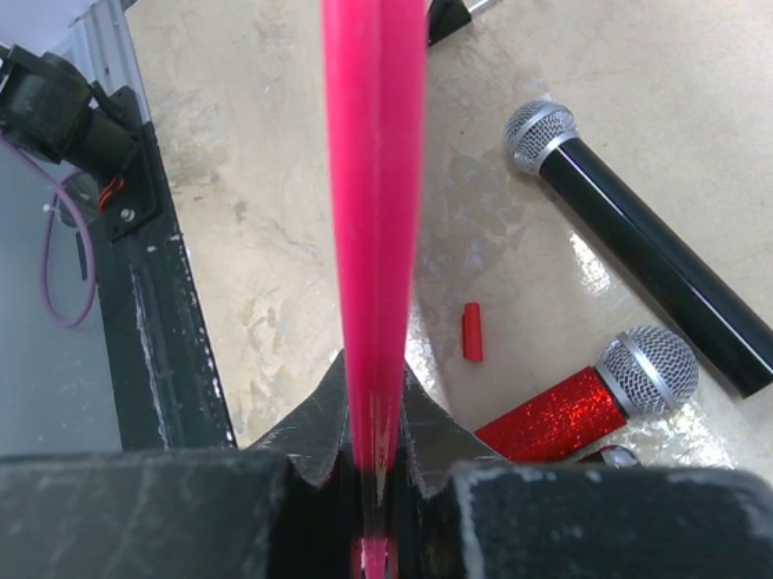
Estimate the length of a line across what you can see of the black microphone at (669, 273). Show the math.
Physical span ≈ 22.1 cm
Endpoints: (518, 111), (771, 382)
Span in pixels = √((771 − 518)² + (382 − 111)²) = 371 px
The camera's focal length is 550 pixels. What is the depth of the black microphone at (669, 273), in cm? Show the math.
Distance = focal length × physical span / span in pixels = 550 × 22.1 / 371 = 32.8 cm
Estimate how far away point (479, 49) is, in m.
0.449
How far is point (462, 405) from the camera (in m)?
0.369
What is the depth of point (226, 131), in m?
0.550
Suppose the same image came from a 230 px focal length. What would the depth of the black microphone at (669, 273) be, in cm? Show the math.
Distance = focal length × physical span / span in pixels = 230 × 22.1 / 371 = 13.7 cm
